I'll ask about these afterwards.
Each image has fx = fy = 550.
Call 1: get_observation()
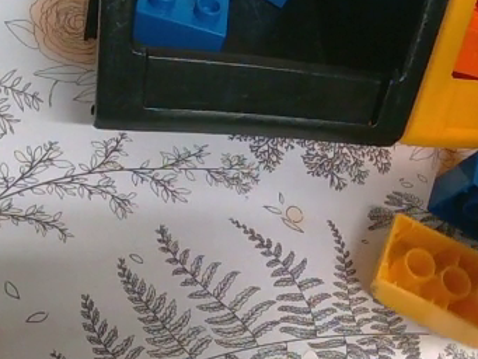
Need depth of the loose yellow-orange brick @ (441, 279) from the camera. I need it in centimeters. 21.0 centimeters
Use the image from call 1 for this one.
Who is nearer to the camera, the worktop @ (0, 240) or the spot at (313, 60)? the worktop @ (0, 240)
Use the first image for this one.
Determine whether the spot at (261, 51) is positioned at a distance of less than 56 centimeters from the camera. yes
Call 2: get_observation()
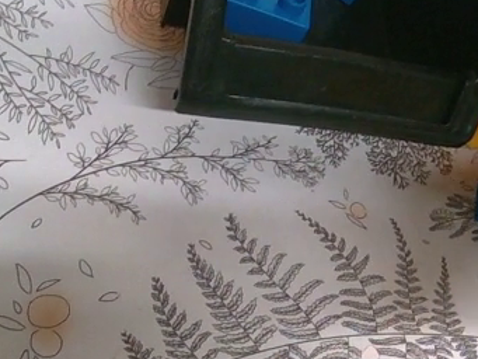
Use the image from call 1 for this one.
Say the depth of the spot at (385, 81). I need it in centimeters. 20.8 centimeters
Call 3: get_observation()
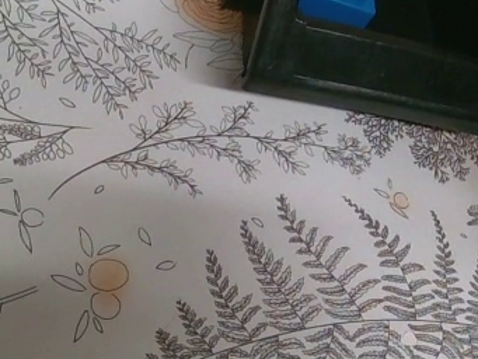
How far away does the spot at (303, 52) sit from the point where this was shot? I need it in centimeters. 18.8 centimeters
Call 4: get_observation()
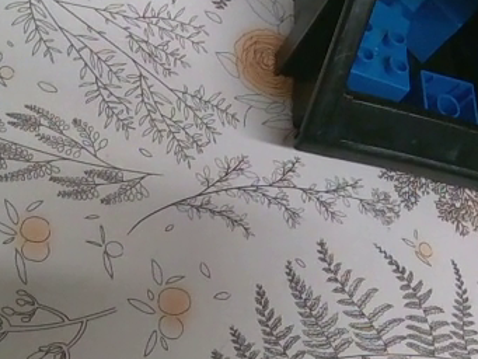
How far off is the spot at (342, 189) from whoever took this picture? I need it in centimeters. 25.6 centimeters
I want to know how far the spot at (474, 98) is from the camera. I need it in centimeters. 27.0 centimeters
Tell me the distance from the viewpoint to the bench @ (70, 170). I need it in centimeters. 21.5 centimeters
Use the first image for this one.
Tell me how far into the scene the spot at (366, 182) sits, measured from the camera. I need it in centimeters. 24.4 centimeters
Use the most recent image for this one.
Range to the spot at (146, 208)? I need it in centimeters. 21.9 centimeters
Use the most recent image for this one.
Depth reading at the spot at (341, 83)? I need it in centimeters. 21.2 centimeters
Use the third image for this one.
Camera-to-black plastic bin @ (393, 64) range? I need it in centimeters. 20.0 centimeters
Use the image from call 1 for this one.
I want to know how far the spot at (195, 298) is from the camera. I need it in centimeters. 19.7 centimeters
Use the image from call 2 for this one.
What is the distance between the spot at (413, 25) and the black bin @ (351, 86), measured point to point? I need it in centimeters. 7.3 centimeters
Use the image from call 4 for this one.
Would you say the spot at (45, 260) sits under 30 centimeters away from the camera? yes
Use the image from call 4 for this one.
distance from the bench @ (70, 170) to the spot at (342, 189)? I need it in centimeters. 12.2 centimeters
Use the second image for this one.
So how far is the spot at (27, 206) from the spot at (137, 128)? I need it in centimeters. 5.0 centimeters
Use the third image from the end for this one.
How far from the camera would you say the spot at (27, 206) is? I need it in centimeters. 18.2 centimeters
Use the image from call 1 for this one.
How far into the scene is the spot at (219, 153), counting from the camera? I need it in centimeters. 22.5 centimeters
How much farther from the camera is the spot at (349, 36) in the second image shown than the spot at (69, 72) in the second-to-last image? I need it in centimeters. 6.0 centimeters
